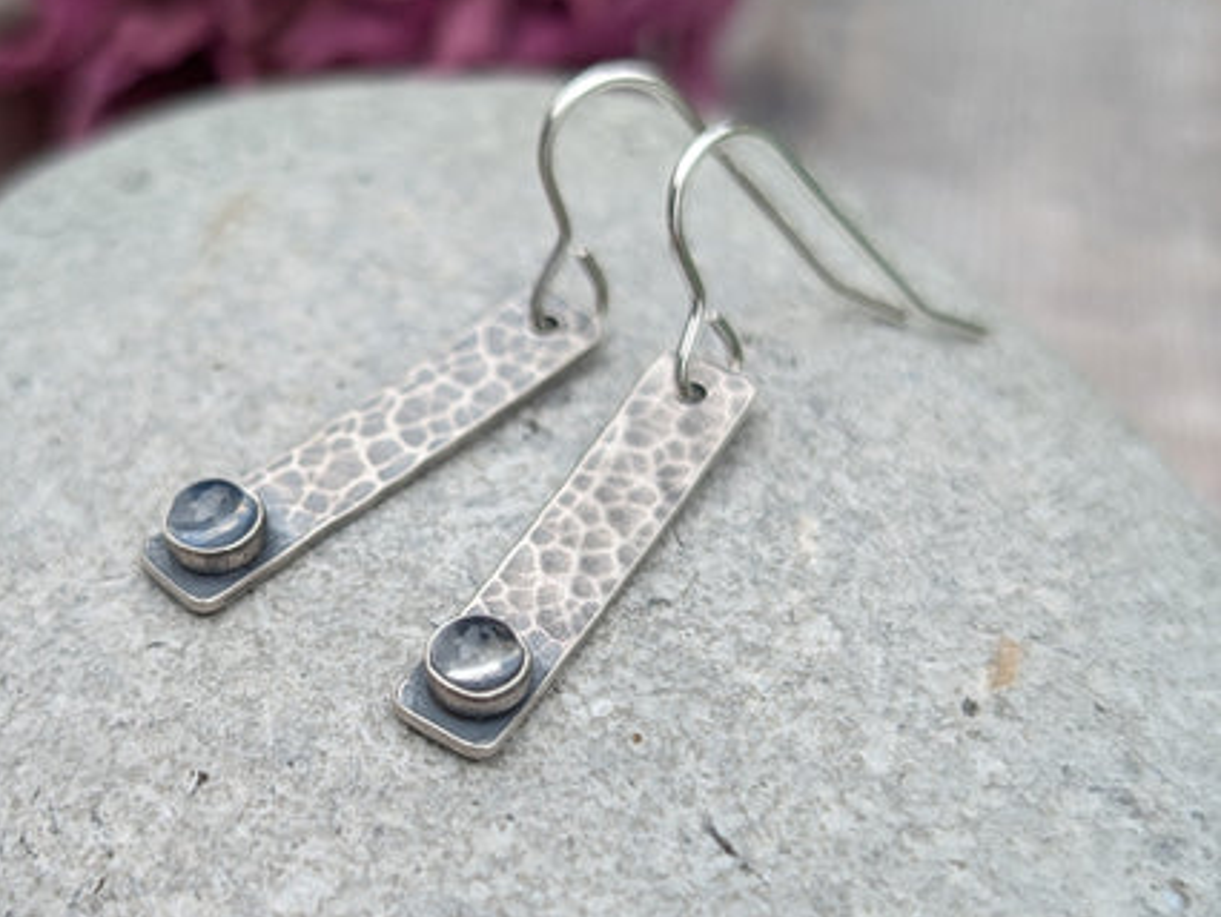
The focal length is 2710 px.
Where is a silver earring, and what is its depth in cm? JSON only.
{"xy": [617, 491], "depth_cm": 13.4}
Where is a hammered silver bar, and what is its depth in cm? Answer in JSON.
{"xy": [391, 439], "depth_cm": 13.6}
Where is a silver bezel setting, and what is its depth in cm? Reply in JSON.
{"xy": [227, 548], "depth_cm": 12.9}
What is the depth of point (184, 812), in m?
0.12
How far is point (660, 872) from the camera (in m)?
0.12
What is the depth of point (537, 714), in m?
0.13
